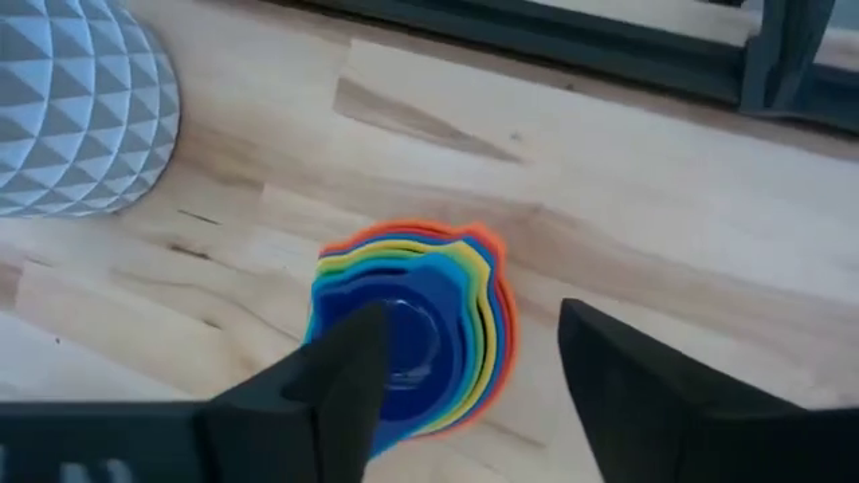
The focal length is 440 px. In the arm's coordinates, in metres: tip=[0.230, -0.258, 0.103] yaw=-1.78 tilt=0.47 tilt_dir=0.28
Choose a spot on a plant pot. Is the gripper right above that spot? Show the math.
Plant pot: at (81, 114)
Spot straight below the gripper: (494, 305)
Error right in the image ≈ -0.184 m
Error up in the image ≈ 0.083 m
Image right, in the arm's axes = (cos(yaw), sin(yaw)) = (cos(-1.78), sin(-1.78)) = (-0.208, -0.978)
Image up, in the arm's axes = (-sin(yaw), cos(yaw)) = (0.978, -0.208)
Move = error right * image right + error up * image up = -0.184 * (-0.208, -0.978) + 0.083 * (0.978, -0.208) = (0.119, 0.163) m
New position = tip + move = (0.230, -0.258) + (0.119, 0.163) = (0.349, -0.095) m
Length of the move = sqrt(0.119^2 + 0.163^2) = 0.202 m
Lined up (within 0.02 m)? 0.202 >= 0.02, so no
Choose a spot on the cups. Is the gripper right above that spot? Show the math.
Cups: at (408, 329)
Spot straight below the gripper: (494, 305)
Error right in the image ≈ -0.027 m
Error up in the image ≈ -0.007 m
Image right, in the arm's axes = (cos(yaw), sin(yaw)) = (cos(-1.78), sin(-1.78)) = (-0.208, -0.978)
Image up, in the arm's axes = (-sin(yaw), cos(yaw)) = (0.978, -0.208)
Move = error right * image right + error up * image up = -0.027 * (-0.208, -0.978) + (-0.007) * (0.978, -0.208) = (-0.001, 0.028) m
New position = tip + move = (0.230, -0.258) + (-0.001, 0.028) = (0.229, -0.230) m
Length of the move = sqrt((-0.001)^2 + 0.028^2) = 0.028 m
Lined up (within 0.02 m)? 0.028 >= 0.02, so no
